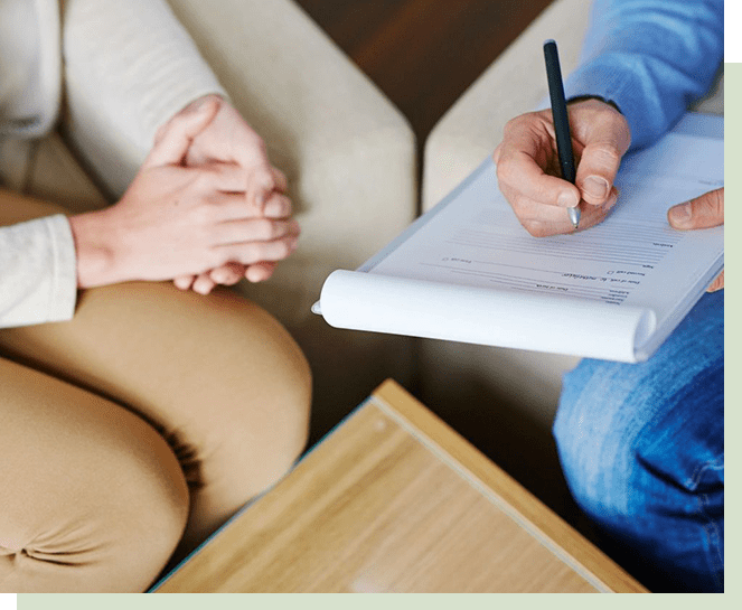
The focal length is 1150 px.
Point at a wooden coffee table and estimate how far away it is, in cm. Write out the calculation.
Pixel: (397, 522)
Edges: (166, 579), (642, 589)
Span in the image = √((642 - 166)² + (589 - 579)²) = 476 px
Actual span ≈ 36.1 cm
Distance from the camera = focal length × actual span / span in the image = 1150 × 36.1 / 476 = 87.2 cm
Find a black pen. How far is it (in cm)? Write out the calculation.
Pixel: (560, 121)
Edges: (548, 40), (575, 226)
Span in the image = √((575 - 548)² + (226 - 40)²) = 188 px
Actual span ≈ 12.5 cm
Distance from the camera = focal length × actual span / span in the image = 1150 × 12.5 / 188 = 76.5 cm
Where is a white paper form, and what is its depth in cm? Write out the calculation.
Pixel: (546, 271)
Edges: (325, 311), (721, 227)
Span in the image = √((721 - 325)² + (311 - 227)²) = 405 px
Actual span ≈ 25.6 cm
Distance from the camera = focal length × actual span / span in the image = 1150 × 25.6 / 405 = 72.7 cm
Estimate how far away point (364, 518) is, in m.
0.877
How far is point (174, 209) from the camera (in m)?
0.925
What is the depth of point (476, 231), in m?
0.789
